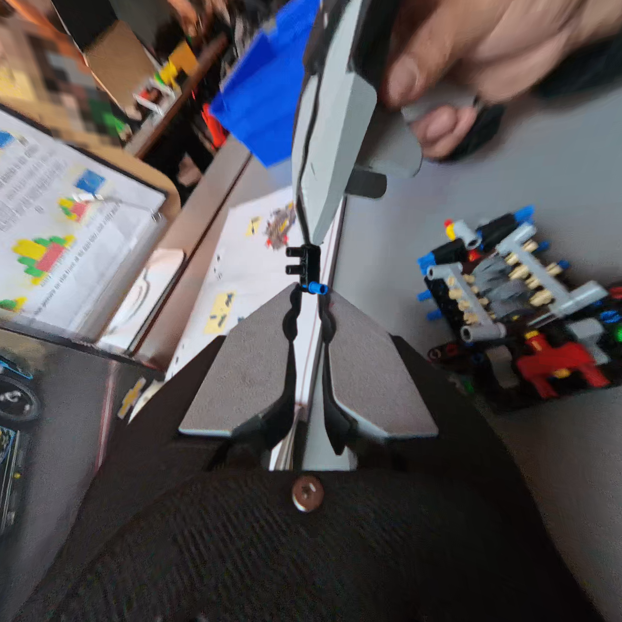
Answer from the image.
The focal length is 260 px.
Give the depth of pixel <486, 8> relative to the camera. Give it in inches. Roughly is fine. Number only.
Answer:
4
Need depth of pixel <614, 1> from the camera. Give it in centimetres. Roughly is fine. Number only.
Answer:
13
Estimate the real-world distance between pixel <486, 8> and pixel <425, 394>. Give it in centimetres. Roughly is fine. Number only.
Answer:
17
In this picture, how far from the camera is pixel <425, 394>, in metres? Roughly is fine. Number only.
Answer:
0.07
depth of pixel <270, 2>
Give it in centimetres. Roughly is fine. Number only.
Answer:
57
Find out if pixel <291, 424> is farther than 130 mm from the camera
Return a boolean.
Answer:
False
